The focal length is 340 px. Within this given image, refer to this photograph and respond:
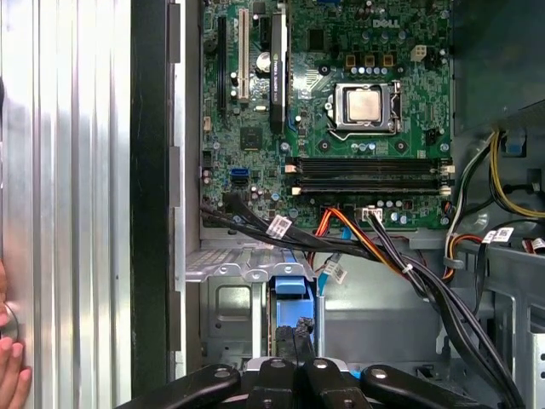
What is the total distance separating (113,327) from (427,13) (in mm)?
449

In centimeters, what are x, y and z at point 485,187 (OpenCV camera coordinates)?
(21.6, -2.2, 33.8)

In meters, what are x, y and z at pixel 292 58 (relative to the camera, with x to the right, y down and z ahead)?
(0.019, -0.147, 0.330)

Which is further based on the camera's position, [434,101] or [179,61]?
[434,101]

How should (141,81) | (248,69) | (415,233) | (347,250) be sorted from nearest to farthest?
(141,81) → (347,250) → (248,69) → (415,233)

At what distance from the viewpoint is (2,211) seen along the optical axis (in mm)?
346

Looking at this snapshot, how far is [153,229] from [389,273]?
0.852 feet

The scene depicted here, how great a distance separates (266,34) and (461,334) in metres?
0.30

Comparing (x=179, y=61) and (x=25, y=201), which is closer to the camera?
(x=179, y=61)

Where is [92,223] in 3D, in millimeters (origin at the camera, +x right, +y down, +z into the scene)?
(-187, 16, 346)

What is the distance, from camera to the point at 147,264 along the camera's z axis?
0.17 metres

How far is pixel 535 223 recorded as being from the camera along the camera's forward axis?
0.34m

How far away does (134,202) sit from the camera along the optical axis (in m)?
0.17

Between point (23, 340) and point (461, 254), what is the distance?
44.7 centimetres

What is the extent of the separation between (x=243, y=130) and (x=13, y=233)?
10.33 inches

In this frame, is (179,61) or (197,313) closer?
(179,61)

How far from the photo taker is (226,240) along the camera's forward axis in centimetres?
33.6

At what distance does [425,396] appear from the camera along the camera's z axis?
3.87 inches

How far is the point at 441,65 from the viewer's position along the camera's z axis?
1.083 ft

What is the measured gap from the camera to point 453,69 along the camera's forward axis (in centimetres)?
33.9

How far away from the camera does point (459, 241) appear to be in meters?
0.31

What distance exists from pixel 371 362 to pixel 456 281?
0.391 ft

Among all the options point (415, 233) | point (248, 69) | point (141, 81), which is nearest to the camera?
point (141, 81)
